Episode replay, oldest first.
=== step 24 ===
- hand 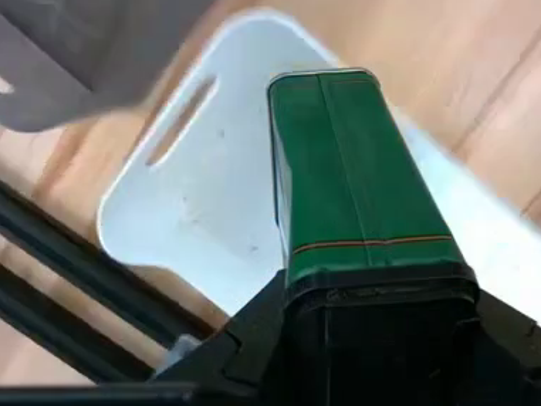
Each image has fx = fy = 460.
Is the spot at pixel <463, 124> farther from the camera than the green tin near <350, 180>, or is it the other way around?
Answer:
the spot at pixel <463, 124>
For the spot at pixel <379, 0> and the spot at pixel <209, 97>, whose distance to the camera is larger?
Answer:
the spot at pixel <379, 0>
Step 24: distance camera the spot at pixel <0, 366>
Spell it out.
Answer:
fourteen inches
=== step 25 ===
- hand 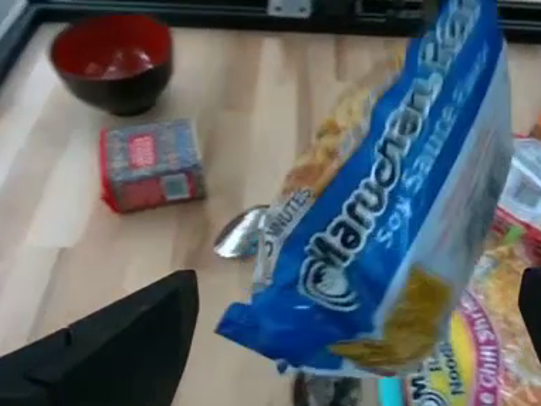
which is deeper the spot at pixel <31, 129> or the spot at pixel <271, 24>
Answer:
the spot at pixel <271, 24>
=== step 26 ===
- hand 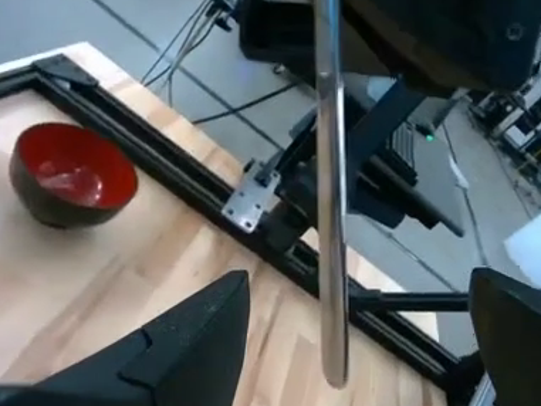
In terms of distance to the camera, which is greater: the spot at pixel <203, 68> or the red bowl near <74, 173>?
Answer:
the spot at pixel <203, 68>
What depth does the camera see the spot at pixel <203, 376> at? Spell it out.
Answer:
three inches
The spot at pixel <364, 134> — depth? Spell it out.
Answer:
twenty-two inches
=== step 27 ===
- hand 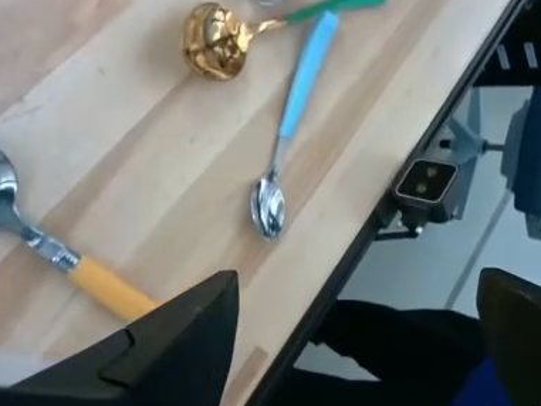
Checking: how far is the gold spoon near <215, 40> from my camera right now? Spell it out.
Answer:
ten inches
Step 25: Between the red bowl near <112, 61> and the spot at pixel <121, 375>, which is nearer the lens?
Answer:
the spot at pixel <121, 375>
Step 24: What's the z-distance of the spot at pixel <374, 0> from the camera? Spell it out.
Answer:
ten inches
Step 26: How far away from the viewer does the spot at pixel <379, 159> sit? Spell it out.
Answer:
forty-two inches
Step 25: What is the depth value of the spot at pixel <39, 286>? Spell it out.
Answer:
fifteen inches
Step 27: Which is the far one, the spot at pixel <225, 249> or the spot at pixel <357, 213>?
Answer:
the spot at pixel <357, 213>
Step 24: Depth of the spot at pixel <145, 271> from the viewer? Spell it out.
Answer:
thirteen inches
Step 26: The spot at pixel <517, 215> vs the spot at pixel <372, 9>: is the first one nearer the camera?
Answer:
no
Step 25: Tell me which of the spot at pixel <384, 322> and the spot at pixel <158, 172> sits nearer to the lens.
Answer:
the spot at pixel <384, 322>
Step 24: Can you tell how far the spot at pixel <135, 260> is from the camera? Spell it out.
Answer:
nine inches
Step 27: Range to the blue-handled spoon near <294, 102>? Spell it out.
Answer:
twelve inches
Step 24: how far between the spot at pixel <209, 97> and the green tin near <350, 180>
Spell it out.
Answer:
six inches
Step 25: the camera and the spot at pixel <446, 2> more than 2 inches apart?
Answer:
yes
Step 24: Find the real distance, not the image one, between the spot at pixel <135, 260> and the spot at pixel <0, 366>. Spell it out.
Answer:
eight inches
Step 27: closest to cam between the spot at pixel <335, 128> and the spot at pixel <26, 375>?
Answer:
the spot at pixel <26, 375>
